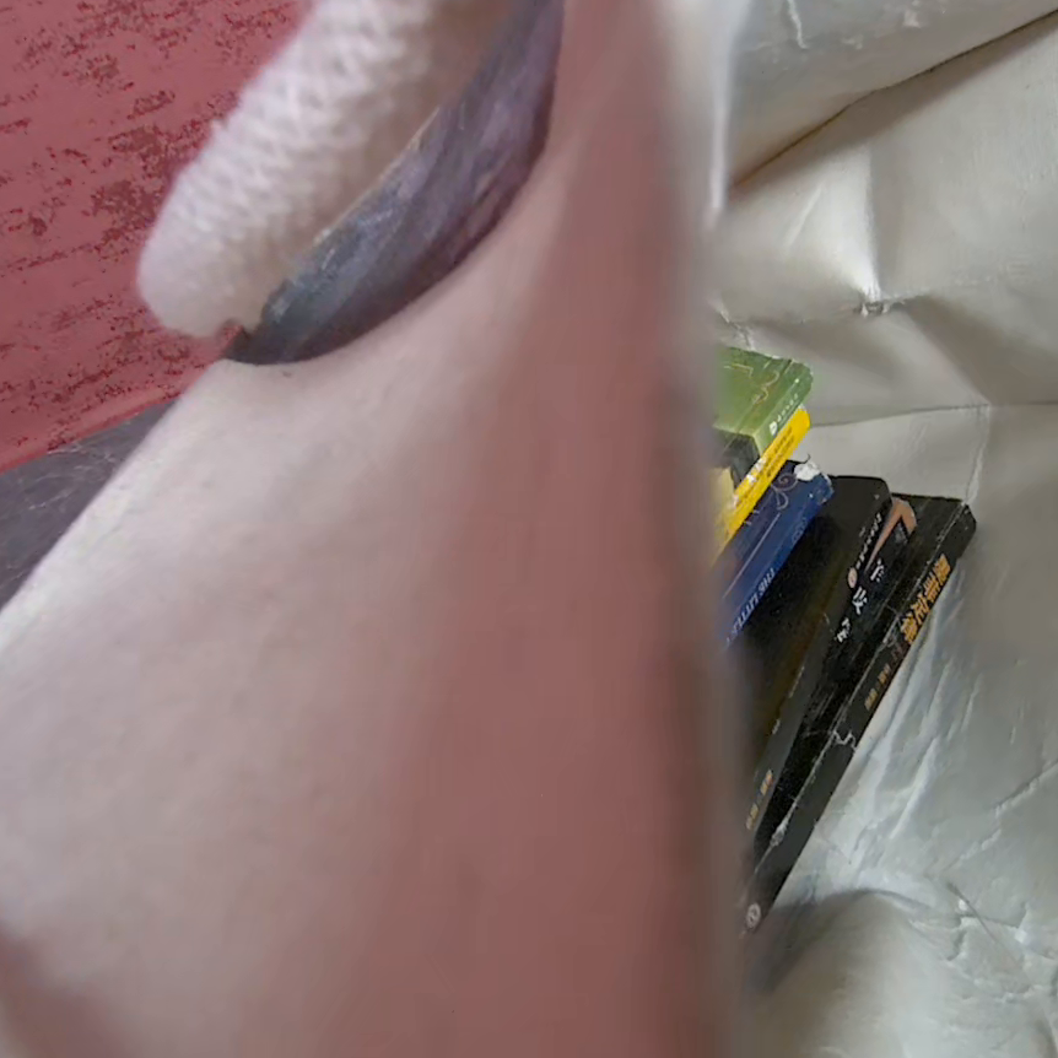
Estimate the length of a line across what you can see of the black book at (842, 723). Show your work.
True span: about 16.0 cm
Endpoints: (746, 929), (949, 498)
Span in the image = sqrt((949 - 746)^2 + (929 - 498)^2) = 476 px
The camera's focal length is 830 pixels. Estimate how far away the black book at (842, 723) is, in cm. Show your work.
Depth = focal length * true span / span in the image = 830 * 16.0 / 476 = 27.9 cm
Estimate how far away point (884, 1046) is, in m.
0.233
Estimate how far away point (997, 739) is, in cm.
28.3
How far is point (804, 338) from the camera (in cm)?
34.5
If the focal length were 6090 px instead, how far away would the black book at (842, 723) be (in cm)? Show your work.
Depth = focal length * true span / span in the image = 6090 * 16.0 / 476 = 204.7 cm
